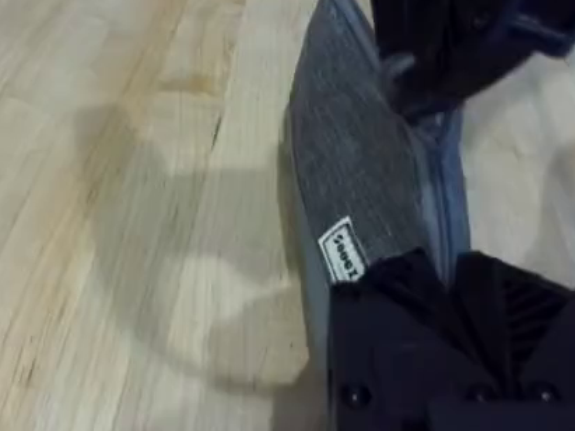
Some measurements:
[request] Say which is nearer to the lens: point (139, 259) or point (109, 370).
[reply] point (109, 370)
[request] For this image, determine the depth of point (84, 214). (Unit: centimetres) Number only.
[reply] 28.5
[request] What's the spatial distance between point (536, 160) and point (139, 259)? (Unit: centimetres) Number only.
[reply] 27.5
[request] How far off is point (536, 160) from whoever took this picture? (Unit: centimetres) Number only.
[reply] 35.4
[request] If I drew a straight line from point (98, 132) to point (109, 370), how long would it be? (Unit: centimetres) Number only.
[reply] 15.4
[request] I need to know if point (60, 407) is closer than 36 centimeters to the camera.
[reply] yes
[request] distance from camera to point (139, 242)? (Unit: centimetres) Number only.
[reply] 27.8
[request] So how far away from us is point (98, 132) in this picture? (Unit: centimetres) Number only.
[reply] 32.3
